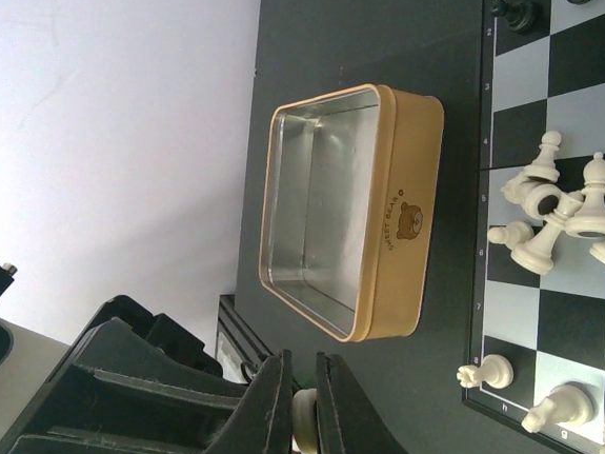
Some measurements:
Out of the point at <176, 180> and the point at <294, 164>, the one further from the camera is the point at <176, 180>.
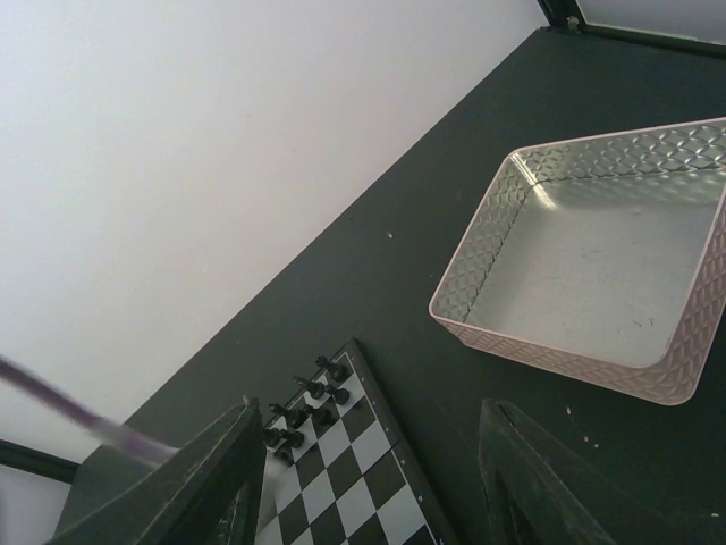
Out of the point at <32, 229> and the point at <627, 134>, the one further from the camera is the point at <32, 229>.
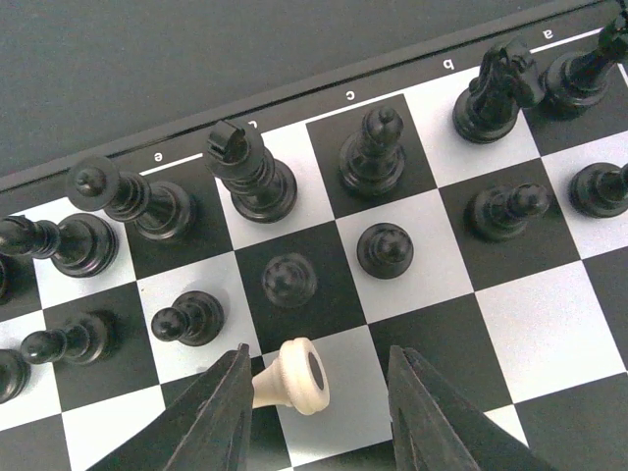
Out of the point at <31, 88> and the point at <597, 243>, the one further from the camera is the point at <31, 88>.
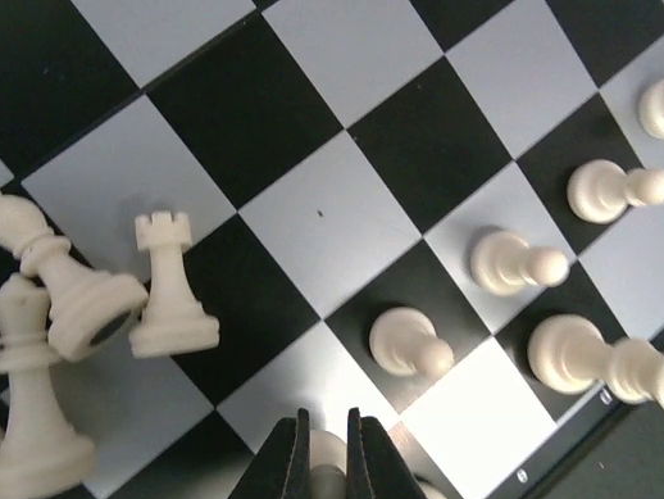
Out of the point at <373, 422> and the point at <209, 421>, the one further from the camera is the point at <209, 421>.
